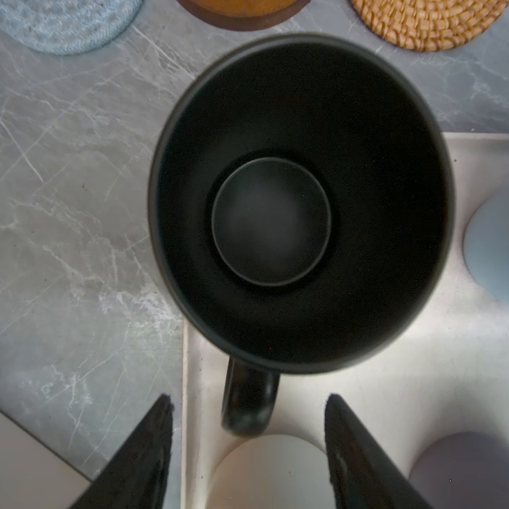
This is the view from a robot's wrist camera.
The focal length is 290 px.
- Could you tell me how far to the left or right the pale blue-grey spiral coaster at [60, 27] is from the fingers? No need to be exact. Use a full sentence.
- Centering the tool tip on the pale blue-grey spiral coaster at [60, 27] calls for a sideways translation of 11 cm to the left.
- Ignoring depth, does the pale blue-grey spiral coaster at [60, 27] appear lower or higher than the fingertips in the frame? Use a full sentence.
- The pale blue-grey spiral coaster at [60, 27] is higher in the frame.
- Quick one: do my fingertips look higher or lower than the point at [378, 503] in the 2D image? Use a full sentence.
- The fingertips are higher in the 2D image.
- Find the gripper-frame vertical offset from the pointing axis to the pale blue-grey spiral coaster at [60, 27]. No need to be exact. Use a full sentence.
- The up/down move of the end effector in its own frame that lines it up with the pale blue-grey spiral coaster at [60, 27] is 12 cm up.
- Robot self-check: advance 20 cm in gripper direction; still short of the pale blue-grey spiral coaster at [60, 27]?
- no
